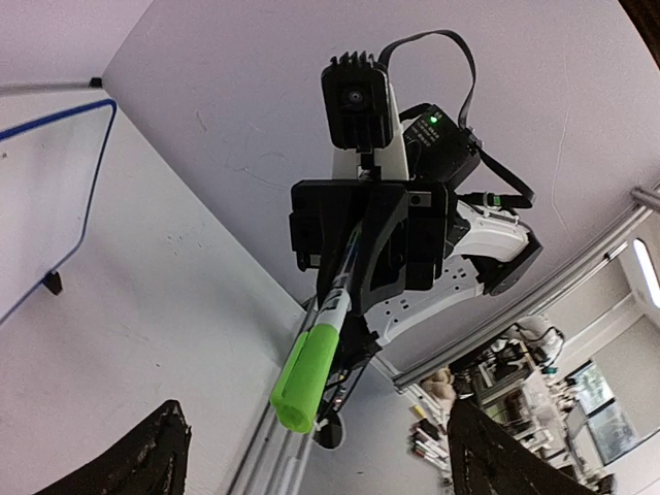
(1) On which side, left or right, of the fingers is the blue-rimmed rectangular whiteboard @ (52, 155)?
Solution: left
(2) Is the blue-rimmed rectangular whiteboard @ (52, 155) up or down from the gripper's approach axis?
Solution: up
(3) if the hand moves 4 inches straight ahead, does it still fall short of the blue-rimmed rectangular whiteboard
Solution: yes
